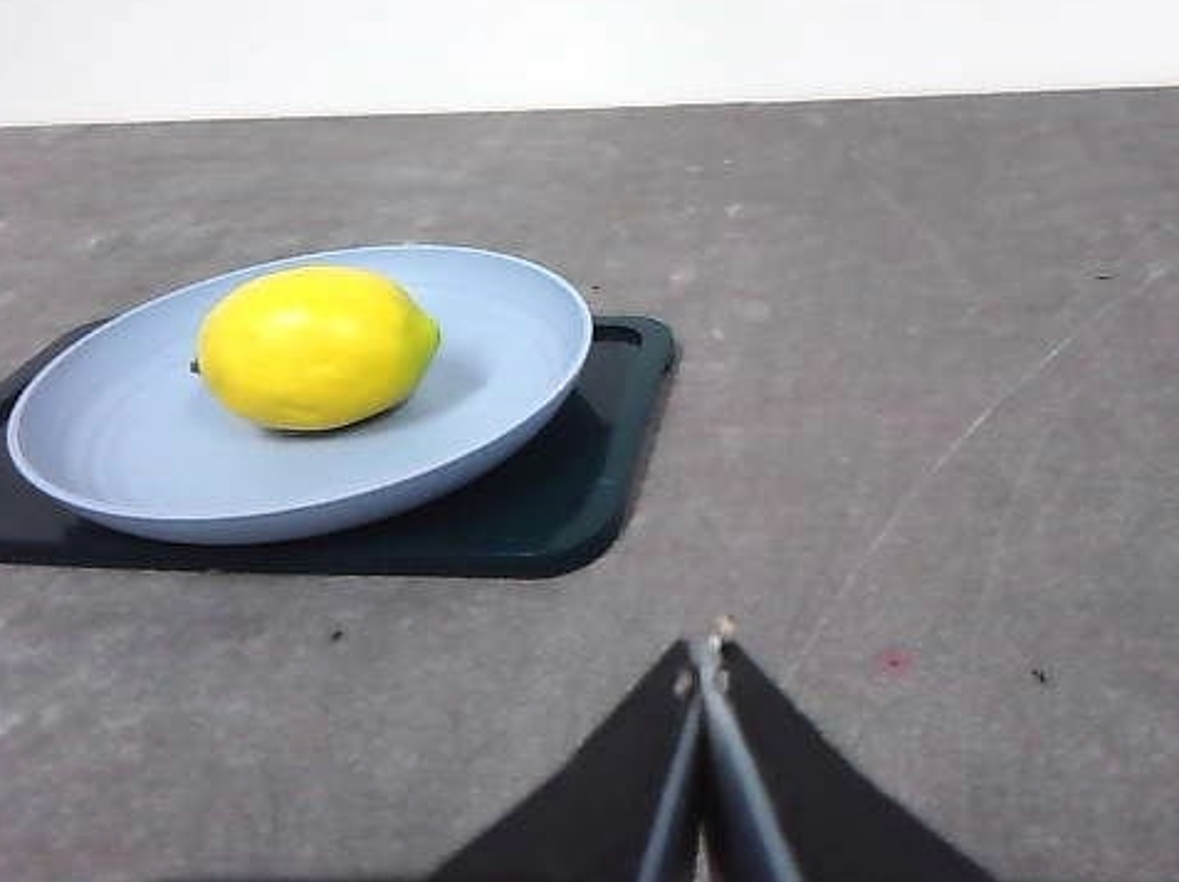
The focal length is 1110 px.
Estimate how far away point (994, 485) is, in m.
0.366
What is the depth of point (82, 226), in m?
0.639
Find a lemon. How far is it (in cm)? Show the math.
Pixel: (315, 347)
Opposite edges: (317, 265), (317, 431)
Span in the image = 431 - 265 = 166 px
Actual span ~ 5.8 cm
Depth = focal length * actual span / span in the image = 1110 * 5.8 / 166 = 38.8 cm
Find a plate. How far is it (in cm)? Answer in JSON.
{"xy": [142, 458], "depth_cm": 39.6}
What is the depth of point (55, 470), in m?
0.372
